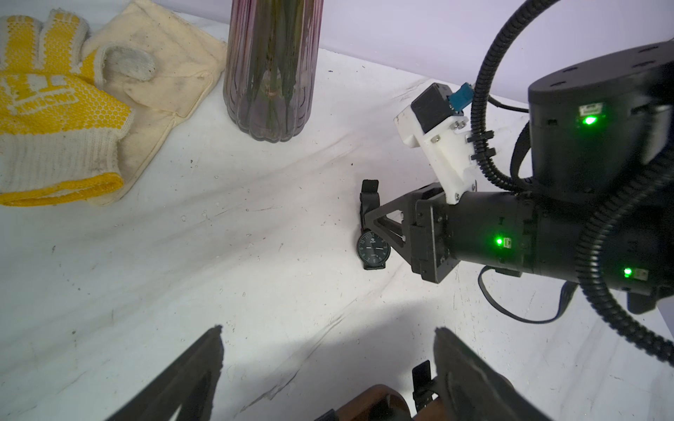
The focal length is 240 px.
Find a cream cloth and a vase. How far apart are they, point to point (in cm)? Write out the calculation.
Cream cloth: pixel (190, 56), depth ≈ 29.5 cm
Vase: pixel (275, 28), depth ≈ 19.5 cm
Difference across the image ≈ 13.5 cm
Depth difference = 29.5 - 19.5 = 10.0 cm
Straight-line distance = √(difference across the image² + depth difference²) = √(13.5² + 10.0²) = 16.8 cm
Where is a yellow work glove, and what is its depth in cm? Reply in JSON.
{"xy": [64, 123], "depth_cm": 20.8}
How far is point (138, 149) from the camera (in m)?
0.24
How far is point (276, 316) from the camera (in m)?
0.23
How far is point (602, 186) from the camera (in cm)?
12.1
